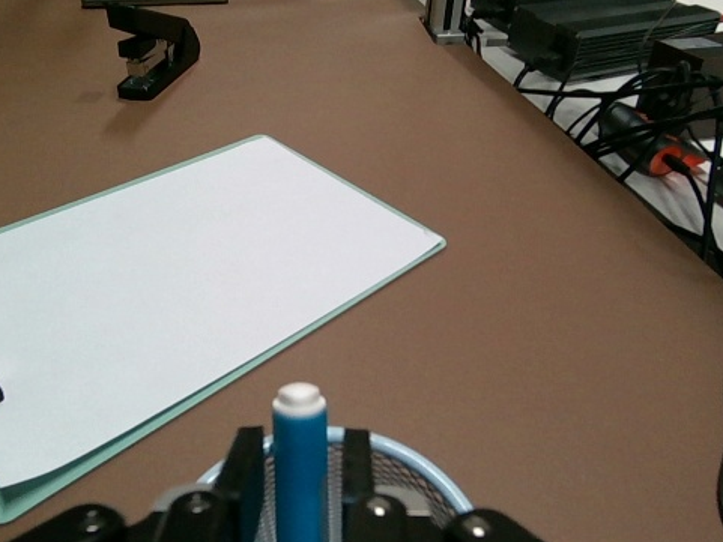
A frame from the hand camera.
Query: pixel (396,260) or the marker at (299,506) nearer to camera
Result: marker at (299,506)
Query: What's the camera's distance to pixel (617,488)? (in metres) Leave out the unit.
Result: 0.276
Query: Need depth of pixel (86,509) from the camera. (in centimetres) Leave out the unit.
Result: 11.4
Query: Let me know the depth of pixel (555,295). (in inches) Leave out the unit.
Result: 15.0
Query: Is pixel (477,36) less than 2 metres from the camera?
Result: yep
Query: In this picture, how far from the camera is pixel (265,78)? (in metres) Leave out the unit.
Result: 0.640
